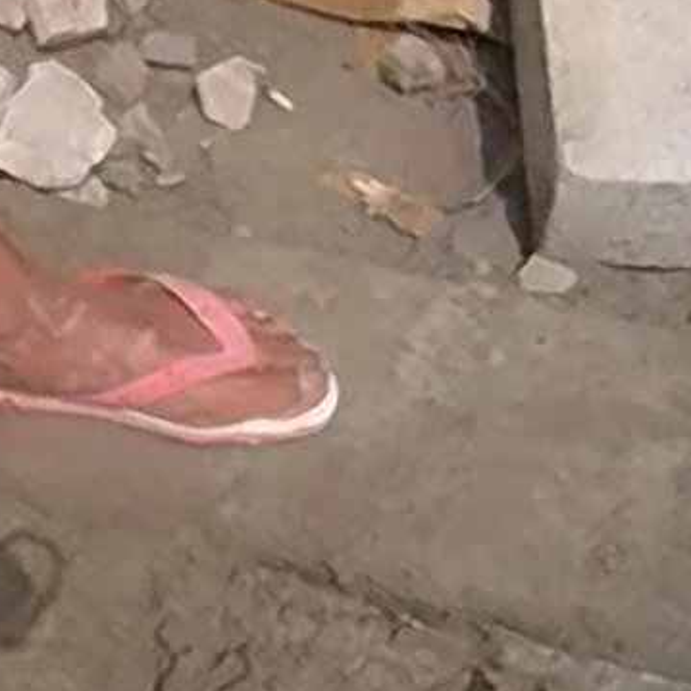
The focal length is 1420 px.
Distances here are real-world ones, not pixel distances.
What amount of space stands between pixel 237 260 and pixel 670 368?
27.8cm

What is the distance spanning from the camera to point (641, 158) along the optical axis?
2.871 ft

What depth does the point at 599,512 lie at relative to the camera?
80.5 cm

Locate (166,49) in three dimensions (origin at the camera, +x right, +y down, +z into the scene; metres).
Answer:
(-0.135, -0.223, 1.051)

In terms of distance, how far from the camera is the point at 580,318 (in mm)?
890

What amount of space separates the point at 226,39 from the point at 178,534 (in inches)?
16.97

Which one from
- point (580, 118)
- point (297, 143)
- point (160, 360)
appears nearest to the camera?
point (160, 360)

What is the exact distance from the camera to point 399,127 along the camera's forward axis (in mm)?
1036

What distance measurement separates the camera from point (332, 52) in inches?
42.30

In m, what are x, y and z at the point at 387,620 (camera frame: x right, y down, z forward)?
(0.024, 0.152, 0.811)

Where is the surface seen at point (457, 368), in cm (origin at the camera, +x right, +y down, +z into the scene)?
(6.7, 1.3, 85.8)

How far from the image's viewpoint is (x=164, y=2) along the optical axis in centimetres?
109.3

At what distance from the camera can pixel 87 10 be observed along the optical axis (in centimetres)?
106.0

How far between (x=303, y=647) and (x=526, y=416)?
188 millimetres

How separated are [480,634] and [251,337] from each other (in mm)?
209

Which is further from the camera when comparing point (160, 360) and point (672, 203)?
point (672, 203)

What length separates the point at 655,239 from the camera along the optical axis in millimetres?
925

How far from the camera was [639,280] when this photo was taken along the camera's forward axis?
959mm

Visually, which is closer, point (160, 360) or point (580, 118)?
point (160, 360)

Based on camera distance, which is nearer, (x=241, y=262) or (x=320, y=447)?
(x=320, y=447)

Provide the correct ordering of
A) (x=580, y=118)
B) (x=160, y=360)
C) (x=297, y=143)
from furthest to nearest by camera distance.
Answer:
(x=297, y=143) > (x=580, y=118) > (x=160, y=360)

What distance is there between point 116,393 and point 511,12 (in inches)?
17.57
